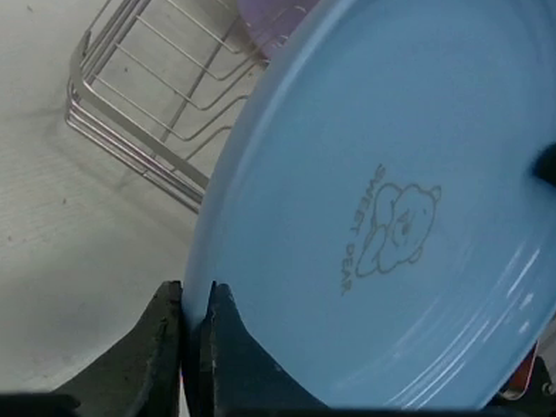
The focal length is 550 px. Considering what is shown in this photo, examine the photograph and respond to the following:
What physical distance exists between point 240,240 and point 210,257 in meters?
0.025

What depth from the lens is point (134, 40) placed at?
1.359 feet

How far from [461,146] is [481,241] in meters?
0.048

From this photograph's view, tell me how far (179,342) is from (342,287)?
0.083 m

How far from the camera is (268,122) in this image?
0.382ft

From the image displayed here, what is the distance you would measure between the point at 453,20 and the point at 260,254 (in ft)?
0.298

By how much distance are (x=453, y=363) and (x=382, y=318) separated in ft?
0.153

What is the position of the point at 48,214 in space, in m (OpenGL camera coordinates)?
(-0.153, -0.004, -0.356)

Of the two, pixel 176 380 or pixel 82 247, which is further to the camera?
pixel 82 247

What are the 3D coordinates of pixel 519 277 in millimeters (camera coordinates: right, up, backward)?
(101, -29, -242)

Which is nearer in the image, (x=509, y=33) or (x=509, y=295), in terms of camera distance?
(x=509, y=33)

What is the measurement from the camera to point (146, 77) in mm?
414

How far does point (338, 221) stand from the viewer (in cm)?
17.5

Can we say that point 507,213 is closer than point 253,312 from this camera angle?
No

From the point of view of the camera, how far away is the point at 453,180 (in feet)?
0.686

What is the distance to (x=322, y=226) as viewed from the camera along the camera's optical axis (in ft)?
0.561

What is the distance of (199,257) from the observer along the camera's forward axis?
0.121 meters

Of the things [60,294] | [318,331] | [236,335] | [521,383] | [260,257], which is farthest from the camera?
[521,383]

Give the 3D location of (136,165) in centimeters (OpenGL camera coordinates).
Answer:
(-10.3, 3.1, -39.7)

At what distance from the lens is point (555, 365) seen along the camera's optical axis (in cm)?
64.8

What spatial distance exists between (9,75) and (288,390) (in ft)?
1.151

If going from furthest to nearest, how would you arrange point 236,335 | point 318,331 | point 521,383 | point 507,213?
point 521,383
point 507,213
point 318,331
point 236,335

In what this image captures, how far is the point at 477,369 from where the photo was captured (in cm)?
23.6
